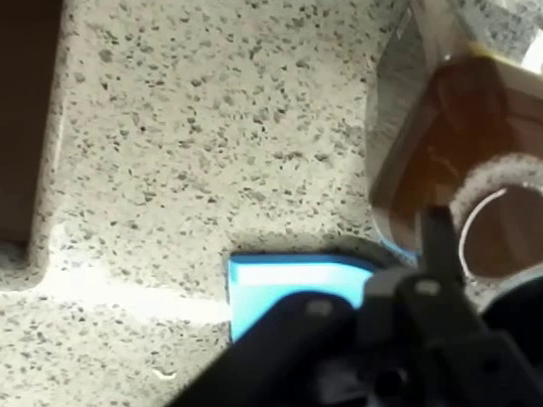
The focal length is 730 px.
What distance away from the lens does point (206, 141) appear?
35.5 centimetres

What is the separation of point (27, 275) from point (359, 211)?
0.559 ft

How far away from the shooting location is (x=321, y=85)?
13.30 inches

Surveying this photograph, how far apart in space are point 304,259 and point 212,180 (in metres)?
0.061

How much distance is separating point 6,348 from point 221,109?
180 millimetres

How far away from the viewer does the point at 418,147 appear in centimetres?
19.1

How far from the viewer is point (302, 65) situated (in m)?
0.334

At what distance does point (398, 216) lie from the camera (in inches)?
7.78

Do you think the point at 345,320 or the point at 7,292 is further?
the point at 7,292

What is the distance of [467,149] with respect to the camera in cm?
17.5

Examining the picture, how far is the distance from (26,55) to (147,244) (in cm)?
36.2

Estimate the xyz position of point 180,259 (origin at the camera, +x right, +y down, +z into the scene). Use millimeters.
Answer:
(-45, 28, 388)

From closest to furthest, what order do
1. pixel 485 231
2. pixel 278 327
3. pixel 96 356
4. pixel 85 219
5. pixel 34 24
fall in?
pixel 278 327 < pixel 485 231 < pixel 85 219 < pixel 96 356 < pixel 34 24

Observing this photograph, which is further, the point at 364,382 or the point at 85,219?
the point at 85,219

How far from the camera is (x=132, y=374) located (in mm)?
425

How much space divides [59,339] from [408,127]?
10.96 inches

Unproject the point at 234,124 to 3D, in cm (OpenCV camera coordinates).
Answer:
(-1.6, -3.7, 35.0)

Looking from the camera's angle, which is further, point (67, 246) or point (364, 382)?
point (67, 246)

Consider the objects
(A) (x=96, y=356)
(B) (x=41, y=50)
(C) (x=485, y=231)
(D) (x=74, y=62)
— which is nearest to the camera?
(C) (x=485, y=231)

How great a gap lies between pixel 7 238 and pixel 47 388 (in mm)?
85

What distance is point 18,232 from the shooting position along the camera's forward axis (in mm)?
440

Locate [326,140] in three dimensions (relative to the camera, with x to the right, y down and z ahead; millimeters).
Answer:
(27, -30, 351)

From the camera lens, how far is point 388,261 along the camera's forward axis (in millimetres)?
381
